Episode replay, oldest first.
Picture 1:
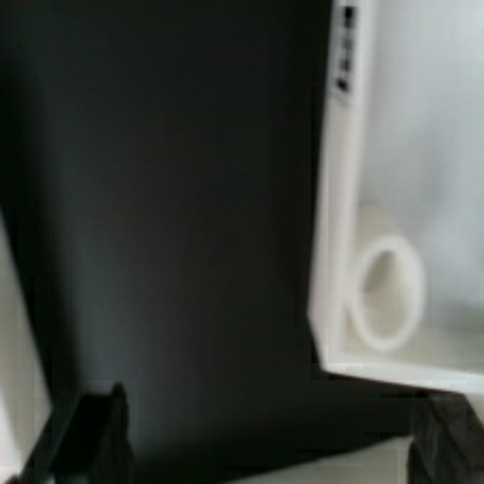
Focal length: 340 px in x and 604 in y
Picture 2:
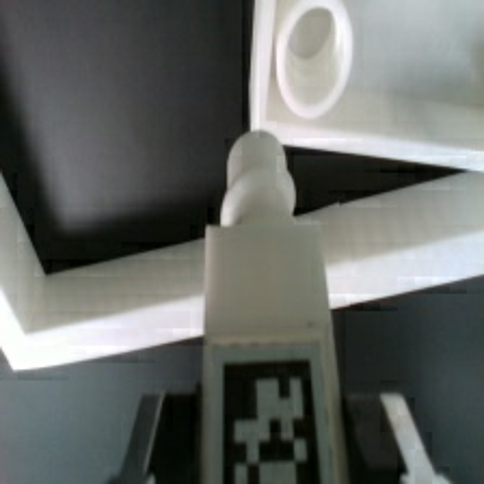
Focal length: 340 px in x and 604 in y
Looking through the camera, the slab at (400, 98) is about 7.2in away.
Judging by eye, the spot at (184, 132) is 7.7in from the camera.
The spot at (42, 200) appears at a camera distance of 8.4in.
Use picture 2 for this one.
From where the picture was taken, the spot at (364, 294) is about 8.0in away.
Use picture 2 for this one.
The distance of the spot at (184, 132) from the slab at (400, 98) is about 4.7in.
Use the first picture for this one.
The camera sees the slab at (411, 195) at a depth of 6.8in.
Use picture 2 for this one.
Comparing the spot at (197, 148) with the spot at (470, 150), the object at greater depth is the spot at (197, 148).
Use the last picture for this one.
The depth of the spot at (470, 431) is 12.4in.
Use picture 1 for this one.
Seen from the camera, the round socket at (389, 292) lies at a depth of 6.7in.
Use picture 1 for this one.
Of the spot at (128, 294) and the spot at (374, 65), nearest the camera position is the spot at (374, 65).
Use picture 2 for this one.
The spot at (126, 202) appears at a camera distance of 8.4in.
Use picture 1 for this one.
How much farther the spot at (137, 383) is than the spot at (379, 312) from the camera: 1.1in.
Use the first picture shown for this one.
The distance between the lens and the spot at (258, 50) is 6.4in.
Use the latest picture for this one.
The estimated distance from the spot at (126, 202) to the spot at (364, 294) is 5.9in.
